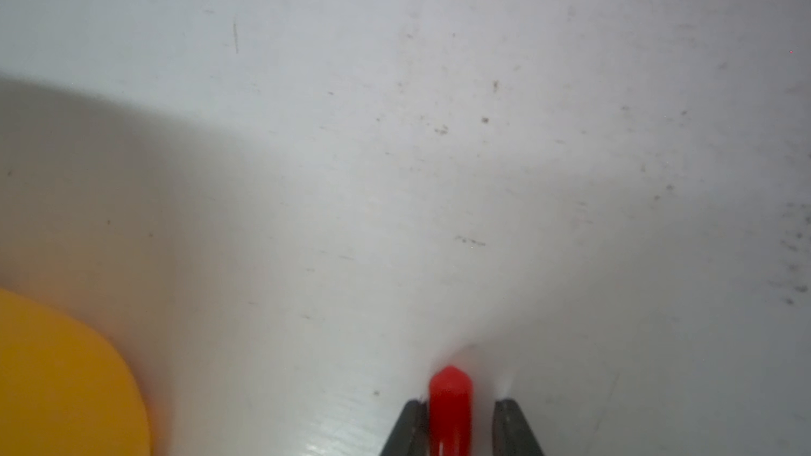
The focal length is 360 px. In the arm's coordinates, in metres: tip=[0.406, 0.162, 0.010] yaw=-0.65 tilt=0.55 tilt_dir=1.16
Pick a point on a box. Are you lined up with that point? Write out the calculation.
Box: at (36, 397)
Spot straight below the gripper: (454, 422)
Offset right in the picture ≈ -0.100 m
Offset up in the picture ≈ 0.008 m
Picture right, in the arm's axes = (cos(yaw), sin(yaw)) = (cos(-0.65), sin(-0.65)) = (0.796, -0.605)
Picture up, in the arm's axes = (-sin(yaw), cos(yaw)) = (0.605, 0.796)
Move = offset right · picture right + offset up · picture up = -0.100 · (0.796, -0.605) + 0.008 · (0.605, 0.796) = (-0.075, 0.067) m
New position = tip + move = (0.406, 0.162) + (-0.075, 0.067) = (0.331, 0.229) m
Length of the move = √((-0.075)² + 0.067²) = 0.101 m
Lined up (within 0.02 m)? 0.101 ≥ 0.02, so no
